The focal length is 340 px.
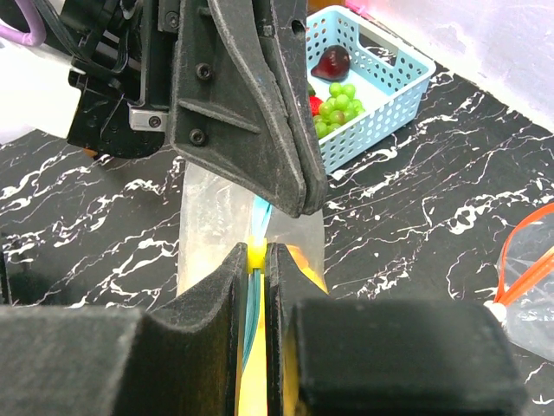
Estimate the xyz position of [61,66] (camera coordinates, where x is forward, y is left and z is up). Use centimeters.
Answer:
(21.0, 13.5, 9.0)

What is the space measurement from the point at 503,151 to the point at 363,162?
0.576 feet

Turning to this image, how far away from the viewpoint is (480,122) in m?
0.460

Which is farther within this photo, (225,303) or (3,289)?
(3,289)

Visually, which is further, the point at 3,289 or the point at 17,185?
the point at 17,185

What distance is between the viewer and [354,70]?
53.9 centimetres

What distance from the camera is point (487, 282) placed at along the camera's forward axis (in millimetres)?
355

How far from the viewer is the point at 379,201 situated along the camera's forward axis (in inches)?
16.69

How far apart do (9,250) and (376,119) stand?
1.752ft

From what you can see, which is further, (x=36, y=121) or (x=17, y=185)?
(x=17, y=185)

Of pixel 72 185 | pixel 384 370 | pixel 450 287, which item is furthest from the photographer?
pixel 72 185

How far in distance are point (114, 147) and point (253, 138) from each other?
16.9 cm

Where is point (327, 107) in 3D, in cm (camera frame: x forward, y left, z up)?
(40.9, -6.0, 12.5)

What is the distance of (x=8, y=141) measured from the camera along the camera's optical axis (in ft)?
2.103

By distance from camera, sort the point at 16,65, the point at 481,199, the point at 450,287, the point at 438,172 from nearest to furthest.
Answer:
the point at 16,65, the point at 450,287, the point at 481,199, the point at 438,172

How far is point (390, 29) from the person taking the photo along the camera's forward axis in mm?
597

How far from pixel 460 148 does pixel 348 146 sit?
0.152 metres

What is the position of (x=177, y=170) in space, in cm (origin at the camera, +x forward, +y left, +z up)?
(50.3, 14.7, 6.0)

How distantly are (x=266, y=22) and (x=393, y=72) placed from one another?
0.386 meters

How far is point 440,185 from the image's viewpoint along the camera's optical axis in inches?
16.61

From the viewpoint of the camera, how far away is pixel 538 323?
0.881 ft

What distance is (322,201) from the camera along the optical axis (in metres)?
0.123

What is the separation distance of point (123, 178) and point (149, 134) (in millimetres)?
294
